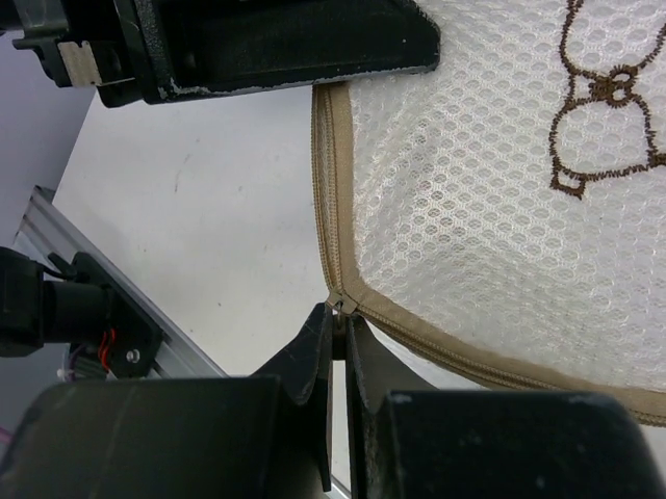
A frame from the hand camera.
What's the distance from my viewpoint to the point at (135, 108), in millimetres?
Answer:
About 508 mm.
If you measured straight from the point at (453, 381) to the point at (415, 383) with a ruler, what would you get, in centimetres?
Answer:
About 18.5 cm, straight-line.
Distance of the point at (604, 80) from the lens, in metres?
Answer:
About 0.103 m from the camera.
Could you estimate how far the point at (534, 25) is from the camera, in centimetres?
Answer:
10.7 cm or so.
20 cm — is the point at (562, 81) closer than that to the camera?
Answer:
yes
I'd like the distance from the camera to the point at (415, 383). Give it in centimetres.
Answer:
Maybe 8.0 cm.
